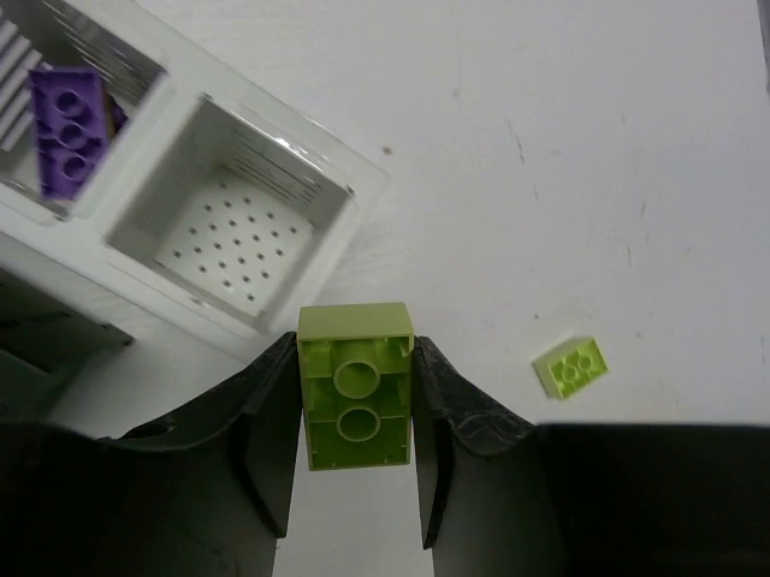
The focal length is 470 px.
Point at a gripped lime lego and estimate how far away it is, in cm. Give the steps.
Position in the image: (355, 403)
Edges: (354, 305), (361, 466)
Size in the image = √((361 − 354)² + (466 − 305)²) = 161 px
Real size ≈ 4.9 cm
Distance = focal length × real size ÷ size in the image = 470 × 4.9 ÷ 161 = 14.3 cm
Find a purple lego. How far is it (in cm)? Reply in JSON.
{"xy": [66, 126], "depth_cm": 23.2}
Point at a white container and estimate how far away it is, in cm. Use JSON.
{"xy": [350, 198], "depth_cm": 21.4}
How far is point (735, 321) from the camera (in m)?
0.43
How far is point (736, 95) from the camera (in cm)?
43.4
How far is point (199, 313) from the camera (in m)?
0.20
